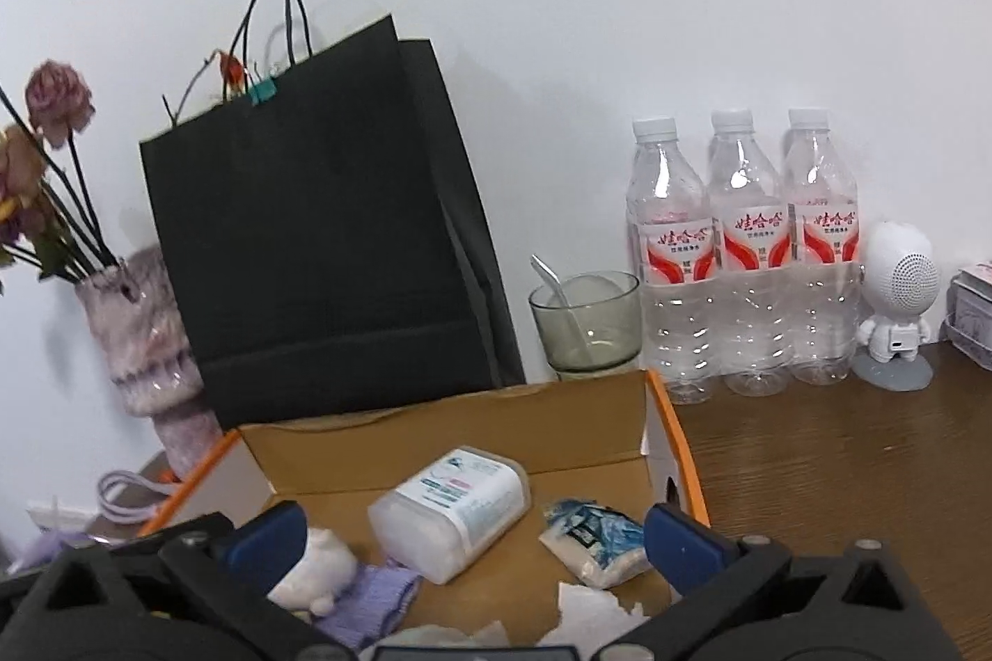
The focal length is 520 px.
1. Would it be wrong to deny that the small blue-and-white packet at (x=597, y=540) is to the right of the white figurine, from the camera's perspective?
no
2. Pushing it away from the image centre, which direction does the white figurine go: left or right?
right
